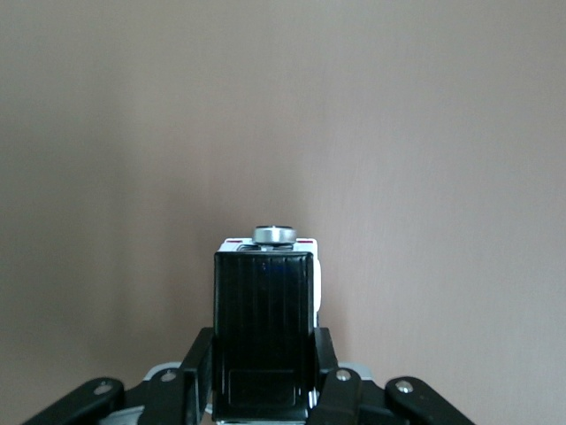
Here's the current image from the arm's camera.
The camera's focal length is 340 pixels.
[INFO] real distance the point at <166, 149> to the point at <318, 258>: 10.8 cm
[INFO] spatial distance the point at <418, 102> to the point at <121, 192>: 17.9 cm
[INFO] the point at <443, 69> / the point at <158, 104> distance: 16.7 cm
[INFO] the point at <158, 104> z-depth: 20.2 cm
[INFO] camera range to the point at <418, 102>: 19.5 cm
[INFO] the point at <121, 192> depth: 19.9 cm
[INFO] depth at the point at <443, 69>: 19.5 cm
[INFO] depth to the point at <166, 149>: 20.0 cm
